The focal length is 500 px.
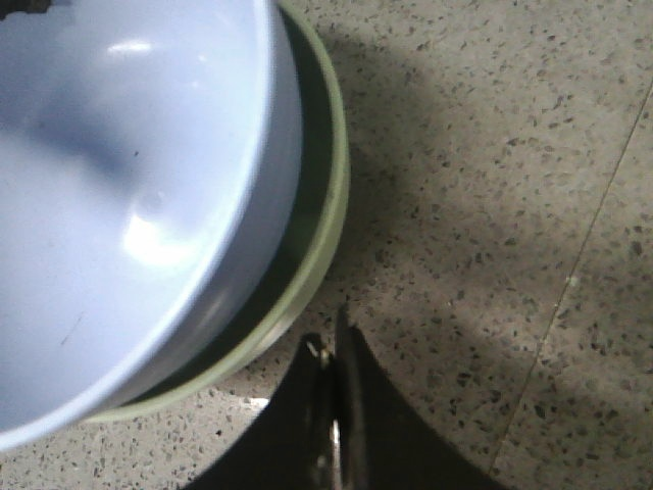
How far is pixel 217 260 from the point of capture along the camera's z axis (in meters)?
0.10

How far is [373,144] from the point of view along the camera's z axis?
176 millimetres

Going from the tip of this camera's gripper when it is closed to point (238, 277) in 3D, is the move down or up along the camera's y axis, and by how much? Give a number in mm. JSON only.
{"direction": "up", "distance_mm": 22}

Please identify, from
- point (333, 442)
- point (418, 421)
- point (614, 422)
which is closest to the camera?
point (418, 421)

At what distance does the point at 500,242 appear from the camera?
15.4 centimetres

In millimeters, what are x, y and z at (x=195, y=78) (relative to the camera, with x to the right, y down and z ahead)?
(-44, -51, 164)

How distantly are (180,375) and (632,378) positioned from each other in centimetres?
11.8

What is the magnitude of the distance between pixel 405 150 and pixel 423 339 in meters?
0.06

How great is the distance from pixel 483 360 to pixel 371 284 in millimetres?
41

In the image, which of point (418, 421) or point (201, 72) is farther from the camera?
point (201, 72)

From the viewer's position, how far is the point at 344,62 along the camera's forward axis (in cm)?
18.9

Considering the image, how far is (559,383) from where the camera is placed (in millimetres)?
139

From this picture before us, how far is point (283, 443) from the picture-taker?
72 millimetres

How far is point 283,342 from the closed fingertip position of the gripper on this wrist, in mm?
52

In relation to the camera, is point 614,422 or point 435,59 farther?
point 435,59

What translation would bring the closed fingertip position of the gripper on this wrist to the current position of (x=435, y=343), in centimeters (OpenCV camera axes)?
(3.1, 0.1, 3.4)

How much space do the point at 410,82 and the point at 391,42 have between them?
0.02 m

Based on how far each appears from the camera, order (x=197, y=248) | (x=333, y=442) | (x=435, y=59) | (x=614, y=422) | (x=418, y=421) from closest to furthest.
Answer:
(x=418, y=421) < (x=333, y=442) < (x=614, y=422) < (x=197, y=248) < (x=435, y=59)

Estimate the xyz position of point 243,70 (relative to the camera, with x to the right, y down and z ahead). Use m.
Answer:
(-0.026, -0.049, 0.151)

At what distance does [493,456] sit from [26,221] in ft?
0.54

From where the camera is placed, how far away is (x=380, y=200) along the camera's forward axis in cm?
16.9

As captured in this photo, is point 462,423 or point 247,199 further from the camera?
point 462,423

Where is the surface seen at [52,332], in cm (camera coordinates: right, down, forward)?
(-8.2, 2.9, 14.9)

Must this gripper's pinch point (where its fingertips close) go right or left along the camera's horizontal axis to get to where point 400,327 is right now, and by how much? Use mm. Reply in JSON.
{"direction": "right", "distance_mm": 21}

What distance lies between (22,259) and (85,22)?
3.15 inches

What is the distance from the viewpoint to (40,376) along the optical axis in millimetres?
134

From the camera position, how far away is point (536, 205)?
0.15m
